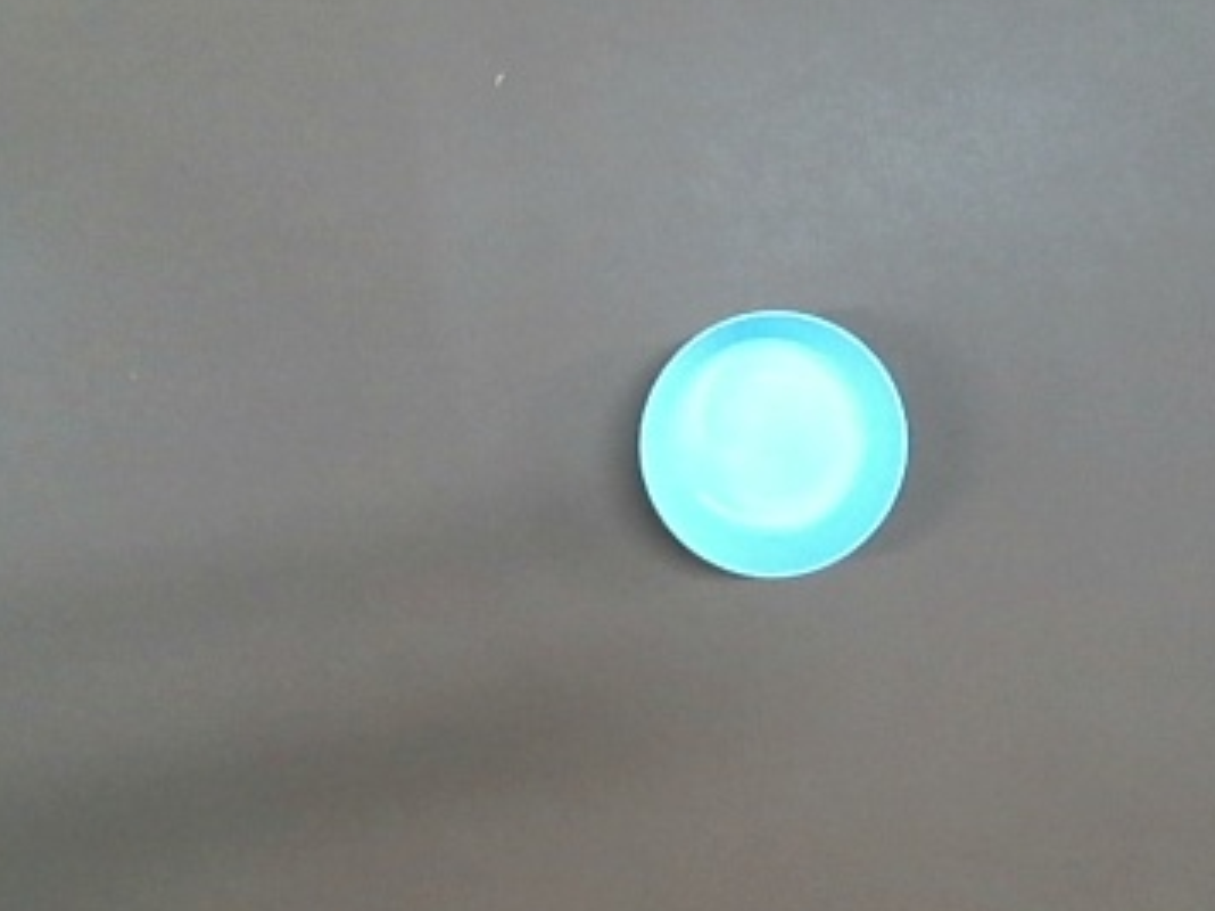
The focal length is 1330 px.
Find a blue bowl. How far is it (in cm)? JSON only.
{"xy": [776, 424], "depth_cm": 63.6}
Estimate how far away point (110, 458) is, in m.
0.64
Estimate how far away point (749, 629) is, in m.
0.65
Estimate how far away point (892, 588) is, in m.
0.65
